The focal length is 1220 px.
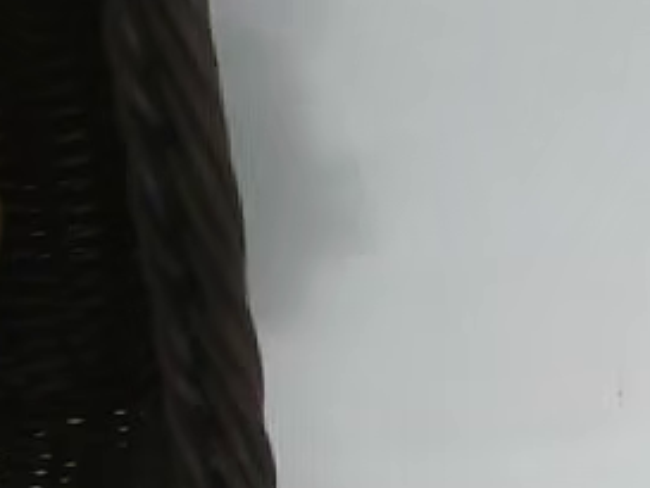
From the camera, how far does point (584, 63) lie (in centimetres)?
26.9

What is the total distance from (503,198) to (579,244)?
0.019m

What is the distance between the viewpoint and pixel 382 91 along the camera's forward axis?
0.274 meters

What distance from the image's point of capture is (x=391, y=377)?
0.282 m

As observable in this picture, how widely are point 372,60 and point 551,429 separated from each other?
9.2 cm

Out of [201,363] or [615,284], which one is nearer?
[201,363]

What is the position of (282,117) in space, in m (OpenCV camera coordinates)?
(-0.010, -0.028, 0.276)

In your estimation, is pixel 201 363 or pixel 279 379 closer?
pixel 201 363

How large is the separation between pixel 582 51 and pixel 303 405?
9.9 centimetres

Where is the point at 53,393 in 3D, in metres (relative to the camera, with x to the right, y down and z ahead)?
(-0.061, 0.034, 0.268)

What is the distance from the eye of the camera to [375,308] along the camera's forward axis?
11.04 inches

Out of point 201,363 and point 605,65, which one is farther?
point 605,65

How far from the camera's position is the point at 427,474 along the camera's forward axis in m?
0.283

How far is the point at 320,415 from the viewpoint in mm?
284

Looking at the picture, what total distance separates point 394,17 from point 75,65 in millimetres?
69

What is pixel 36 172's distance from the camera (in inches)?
10.37

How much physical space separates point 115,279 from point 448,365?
3.07 inches

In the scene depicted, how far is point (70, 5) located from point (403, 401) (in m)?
0.115

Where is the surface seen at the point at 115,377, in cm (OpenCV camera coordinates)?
(-4.6, 2.9, 26.6)

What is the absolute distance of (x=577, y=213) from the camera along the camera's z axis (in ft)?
0.898

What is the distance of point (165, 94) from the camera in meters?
0.167
